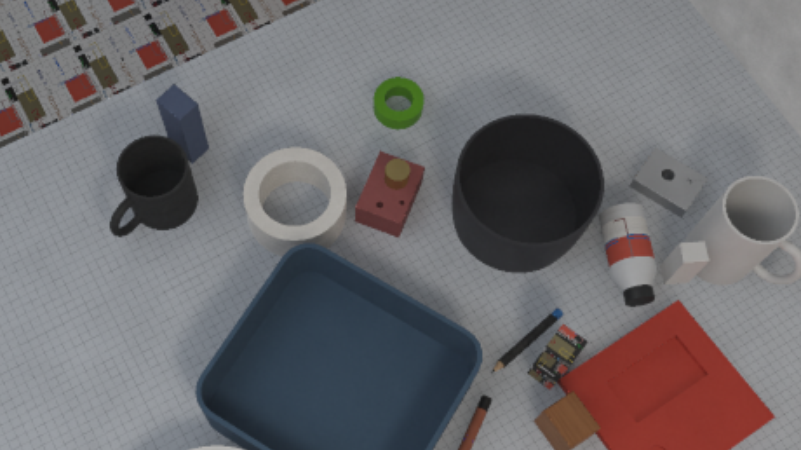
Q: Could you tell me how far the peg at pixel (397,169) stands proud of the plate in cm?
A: 2.1 centimetres
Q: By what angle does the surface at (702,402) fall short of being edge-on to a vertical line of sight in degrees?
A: 90 degrees
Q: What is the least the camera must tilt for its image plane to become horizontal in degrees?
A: 25 degrees
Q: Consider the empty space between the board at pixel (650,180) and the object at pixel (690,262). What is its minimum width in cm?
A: 5.5 centimetres
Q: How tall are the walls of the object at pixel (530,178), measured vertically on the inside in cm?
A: 8.1 centimetres
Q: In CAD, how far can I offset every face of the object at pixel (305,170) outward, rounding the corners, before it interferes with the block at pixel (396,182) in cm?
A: 1.0 centimetres
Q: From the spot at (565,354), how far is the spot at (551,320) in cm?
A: 10.3 centimetres
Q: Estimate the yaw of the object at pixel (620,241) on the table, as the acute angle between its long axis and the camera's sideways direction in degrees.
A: 83 degrees
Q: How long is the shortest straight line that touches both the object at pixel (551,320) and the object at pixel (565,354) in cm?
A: 1.4 centimetres
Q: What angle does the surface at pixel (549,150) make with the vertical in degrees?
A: 5 degrees
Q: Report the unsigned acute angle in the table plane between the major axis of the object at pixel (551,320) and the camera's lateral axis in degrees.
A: 43 degrees
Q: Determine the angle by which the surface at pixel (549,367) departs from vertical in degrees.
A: 0 degrees
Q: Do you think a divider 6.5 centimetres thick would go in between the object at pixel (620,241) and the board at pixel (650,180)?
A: no
